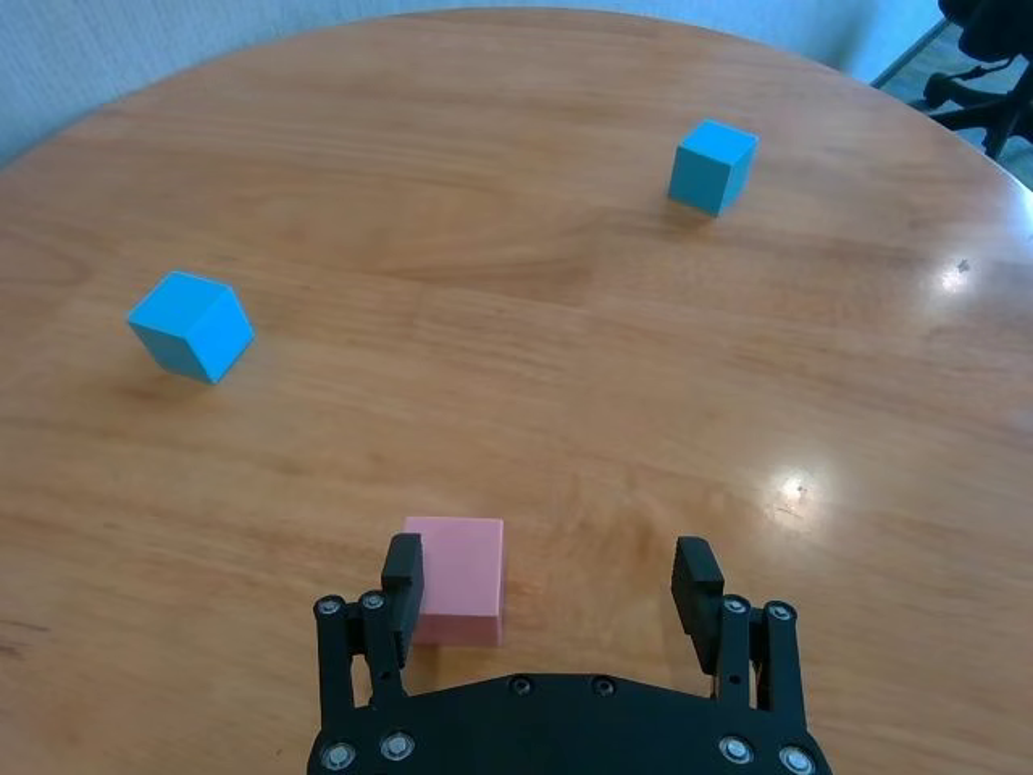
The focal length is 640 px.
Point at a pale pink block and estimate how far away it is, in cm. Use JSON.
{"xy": [460, 614], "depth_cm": 17.6}
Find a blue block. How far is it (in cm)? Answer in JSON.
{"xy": [191, 323], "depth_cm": 24.8}
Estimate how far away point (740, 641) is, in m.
0.134
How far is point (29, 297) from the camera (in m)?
0.304
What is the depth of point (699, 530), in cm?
22.2
